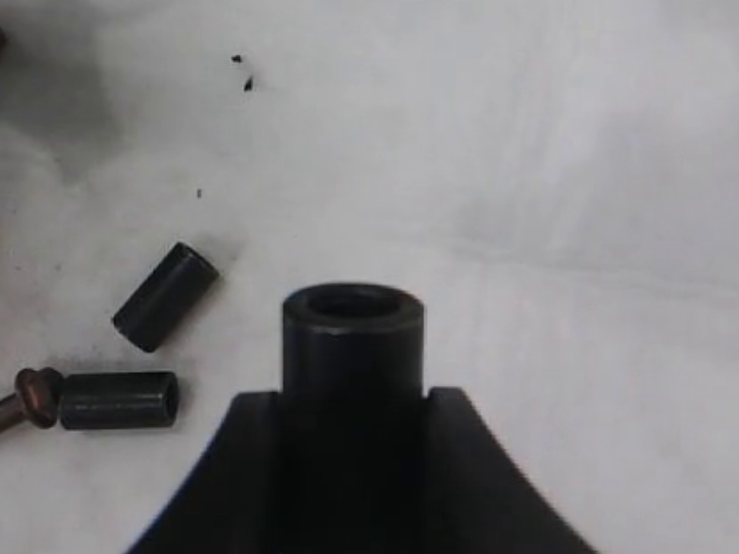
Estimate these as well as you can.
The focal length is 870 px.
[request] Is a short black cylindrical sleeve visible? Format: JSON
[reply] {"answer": true}
